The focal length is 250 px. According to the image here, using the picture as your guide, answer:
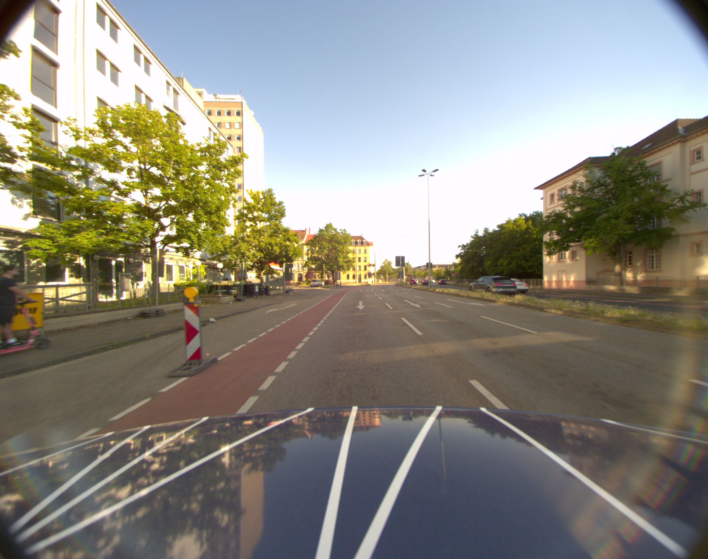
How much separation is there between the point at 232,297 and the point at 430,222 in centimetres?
2324

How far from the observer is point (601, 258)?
25.1 metres

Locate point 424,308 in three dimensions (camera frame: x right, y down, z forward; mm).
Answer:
(3679, 1415, 13337)

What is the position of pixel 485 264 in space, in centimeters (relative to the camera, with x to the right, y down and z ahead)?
(2248, -311, 4292)

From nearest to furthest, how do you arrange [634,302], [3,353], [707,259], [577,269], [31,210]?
[3,353], [31,210], [634,302], [707,259], [577,269]

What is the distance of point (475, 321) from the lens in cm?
912

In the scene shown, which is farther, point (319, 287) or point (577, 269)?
point (319, 287)

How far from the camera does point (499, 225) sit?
41405 mm

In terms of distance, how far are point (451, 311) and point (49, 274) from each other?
2120cm

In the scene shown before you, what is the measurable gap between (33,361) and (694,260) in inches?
1483

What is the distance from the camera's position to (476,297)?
17.1m

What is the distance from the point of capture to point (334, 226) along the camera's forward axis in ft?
212

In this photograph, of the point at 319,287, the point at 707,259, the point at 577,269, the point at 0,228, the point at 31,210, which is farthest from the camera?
the point at 319,287

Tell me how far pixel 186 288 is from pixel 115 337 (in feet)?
33.8

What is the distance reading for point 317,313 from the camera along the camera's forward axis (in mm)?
12752

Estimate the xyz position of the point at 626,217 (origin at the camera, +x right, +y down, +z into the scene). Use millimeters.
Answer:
(21316, -5093, 19549)

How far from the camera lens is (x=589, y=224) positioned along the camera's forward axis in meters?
23.3

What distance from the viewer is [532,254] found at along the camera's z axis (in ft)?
114

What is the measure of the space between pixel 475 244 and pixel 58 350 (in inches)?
2108

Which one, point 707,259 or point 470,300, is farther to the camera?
point 707,259

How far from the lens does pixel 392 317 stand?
418 inches

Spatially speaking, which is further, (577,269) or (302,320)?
(577,269)

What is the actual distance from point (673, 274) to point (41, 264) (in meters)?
42.9
